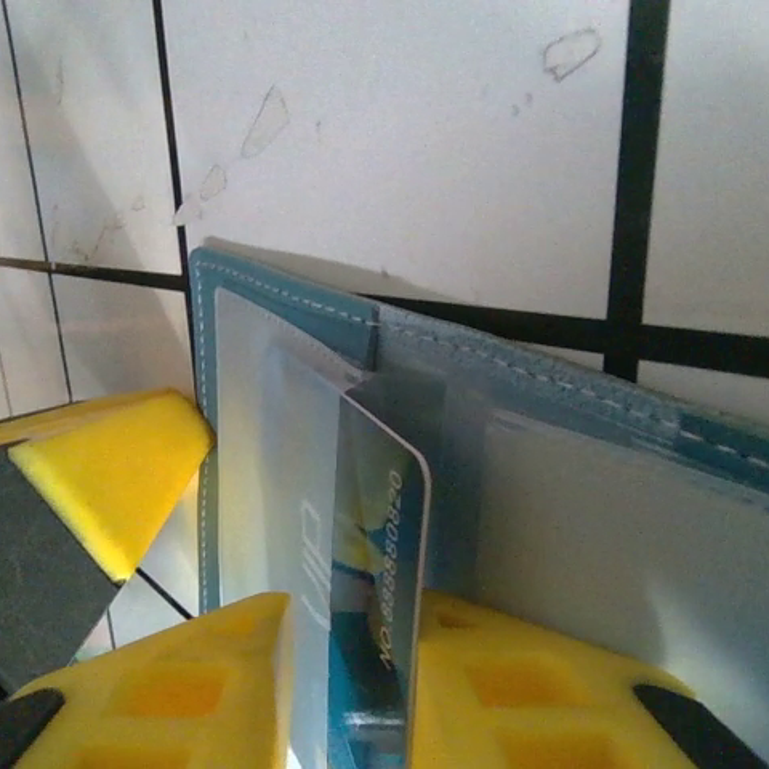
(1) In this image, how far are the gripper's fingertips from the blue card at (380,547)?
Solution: The fingertips are 19 millimetres from the blue card at (380,547).
